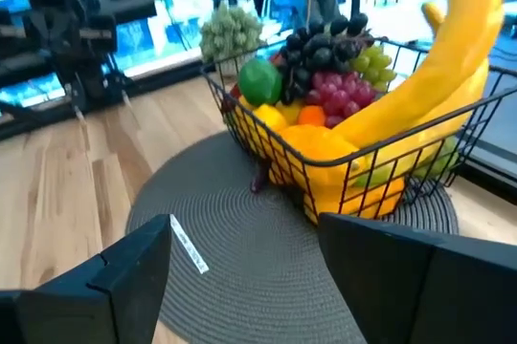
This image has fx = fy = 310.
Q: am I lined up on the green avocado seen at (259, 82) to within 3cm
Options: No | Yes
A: No
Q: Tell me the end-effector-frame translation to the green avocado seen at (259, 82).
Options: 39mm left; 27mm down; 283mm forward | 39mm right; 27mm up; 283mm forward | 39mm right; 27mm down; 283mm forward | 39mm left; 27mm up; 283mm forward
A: 39mm right; 27mm up; 283mm forward
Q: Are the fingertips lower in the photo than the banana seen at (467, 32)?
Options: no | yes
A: yes
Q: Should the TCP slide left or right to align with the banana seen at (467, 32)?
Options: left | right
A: right
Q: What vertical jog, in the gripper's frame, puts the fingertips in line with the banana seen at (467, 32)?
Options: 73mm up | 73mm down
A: 73mm up
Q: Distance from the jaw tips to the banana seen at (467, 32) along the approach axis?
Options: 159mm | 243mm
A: 159mm
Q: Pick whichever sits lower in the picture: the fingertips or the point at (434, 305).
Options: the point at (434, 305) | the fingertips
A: the point at (434, 305)
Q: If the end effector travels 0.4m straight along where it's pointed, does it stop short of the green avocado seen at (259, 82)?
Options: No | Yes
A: No
